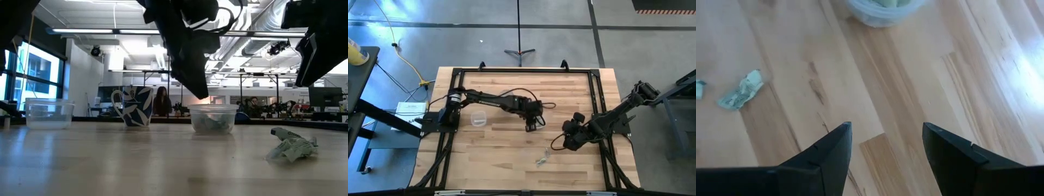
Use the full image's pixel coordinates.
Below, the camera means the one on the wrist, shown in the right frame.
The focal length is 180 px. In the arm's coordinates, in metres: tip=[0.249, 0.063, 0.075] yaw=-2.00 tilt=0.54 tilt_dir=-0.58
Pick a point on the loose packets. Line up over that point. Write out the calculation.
Loose packets: pixel (740, 89)
Where the gripper would land: (873, 129)
Error right in the picture: about -0.133 m
Error up in the picture: about 0.037 m
Picture right, in the arm's axes = (cos(yaw), sin(yaw)) = (cos(-2.00), sin(-2.00)) = (-0.416, -0.909)
Picture up, in the arm's axes = (-sin(yaw), cos(yaw)) = (0.909, -0.416)
Move = error right * picture right + error up * picture up = -0.133 * (-0.416, -0.909) + 0.037 * (0.909, -0.416) = (0.089, 0.106) m
New position = tip + move = (0.249, 0.063) + (0.089, 0.106) = (0.338, 0.169) m
Length of the move = sqrt(0.089^2 + 0.106^2) = 0.138 m
Lined up already (within 0.02 m)? 0.138 >= 0.02, so no
